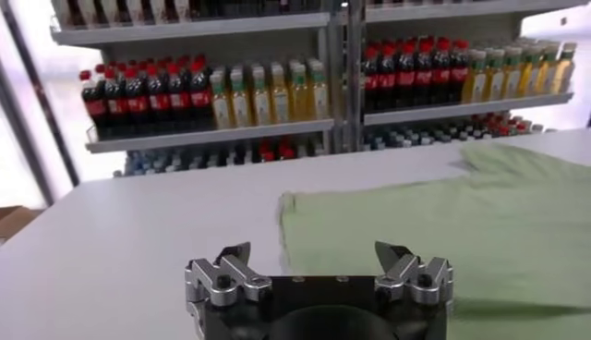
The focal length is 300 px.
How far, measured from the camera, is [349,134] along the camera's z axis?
3.474 feet

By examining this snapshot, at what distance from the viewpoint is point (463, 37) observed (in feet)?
4.779

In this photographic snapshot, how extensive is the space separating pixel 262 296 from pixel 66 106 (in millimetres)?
1876

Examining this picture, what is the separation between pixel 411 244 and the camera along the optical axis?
37.4cm

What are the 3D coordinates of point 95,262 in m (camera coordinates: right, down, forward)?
(-0.259, 0.118, 0.386)

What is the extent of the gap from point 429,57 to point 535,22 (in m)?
0.818

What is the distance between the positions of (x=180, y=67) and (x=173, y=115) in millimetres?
171

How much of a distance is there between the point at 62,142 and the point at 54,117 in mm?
80

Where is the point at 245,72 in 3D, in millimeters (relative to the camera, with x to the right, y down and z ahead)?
(-200, -381, 1171)

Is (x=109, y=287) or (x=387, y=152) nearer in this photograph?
(x=109, y=287)

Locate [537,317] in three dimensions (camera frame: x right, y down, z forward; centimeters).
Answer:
(21.5, 13.0, 26.7)

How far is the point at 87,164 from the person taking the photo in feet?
5.489

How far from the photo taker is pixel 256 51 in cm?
135.1

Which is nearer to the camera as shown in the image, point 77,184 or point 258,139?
point 77,184

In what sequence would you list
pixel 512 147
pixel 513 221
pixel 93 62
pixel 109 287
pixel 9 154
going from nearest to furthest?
pixel 109 287 → pixel 513 221 → pixel 512 147 → pixel 93 62 → pixel 9 154

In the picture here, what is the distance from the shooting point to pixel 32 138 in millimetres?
1686

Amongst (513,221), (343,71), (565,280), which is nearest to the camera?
(565,280)

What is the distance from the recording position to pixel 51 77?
1.496 meters

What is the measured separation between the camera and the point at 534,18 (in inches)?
57.27

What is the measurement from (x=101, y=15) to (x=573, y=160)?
51.07 inches

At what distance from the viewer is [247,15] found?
1.018 metres

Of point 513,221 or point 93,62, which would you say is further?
point 93,62

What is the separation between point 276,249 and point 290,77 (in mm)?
873
